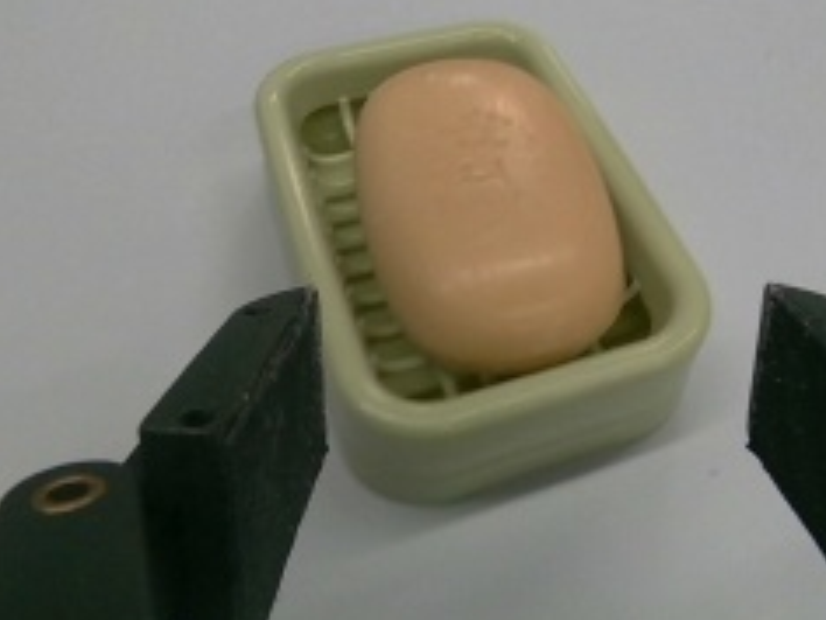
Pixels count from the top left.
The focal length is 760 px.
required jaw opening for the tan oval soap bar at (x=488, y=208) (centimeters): 5
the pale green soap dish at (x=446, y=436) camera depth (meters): 0.15
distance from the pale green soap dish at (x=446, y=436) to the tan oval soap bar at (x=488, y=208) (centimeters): 5
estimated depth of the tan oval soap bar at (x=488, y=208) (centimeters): 16
